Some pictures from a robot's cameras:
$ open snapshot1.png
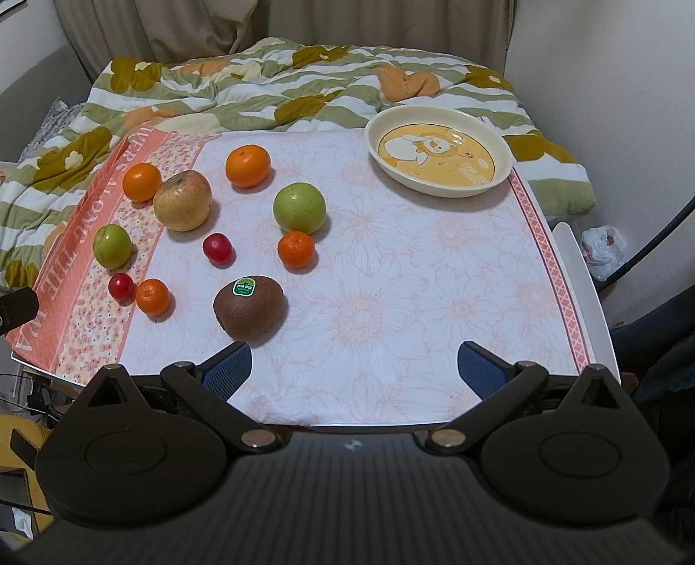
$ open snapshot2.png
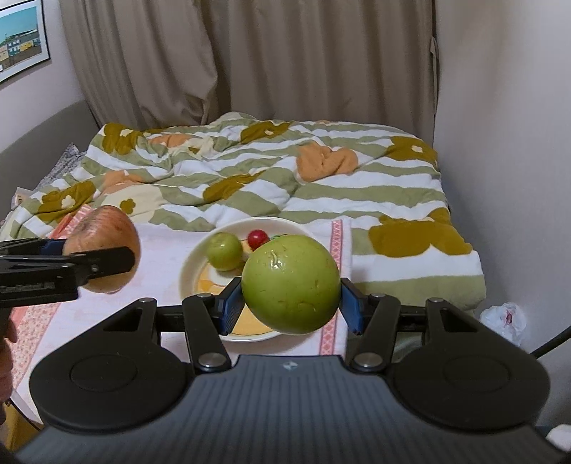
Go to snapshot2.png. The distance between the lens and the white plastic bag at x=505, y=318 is 0.47 meters.
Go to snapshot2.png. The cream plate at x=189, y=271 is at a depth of 0.35 meters.
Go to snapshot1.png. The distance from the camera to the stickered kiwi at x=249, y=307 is 0.26 meters.
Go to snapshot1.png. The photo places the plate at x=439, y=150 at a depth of 0.42 meters.
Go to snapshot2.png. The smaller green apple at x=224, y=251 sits 0.34 meters from the camera.
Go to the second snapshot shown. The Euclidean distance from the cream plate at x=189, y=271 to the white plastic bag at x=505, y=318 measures 0.71 meters.
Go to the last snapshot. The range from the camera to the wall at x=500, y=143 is 0.58 meters.
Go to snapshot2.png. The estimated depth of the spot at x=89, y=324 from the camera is 0.30 meters.
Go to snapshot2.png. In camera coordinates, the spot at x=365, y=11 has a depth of 0.93 meters.
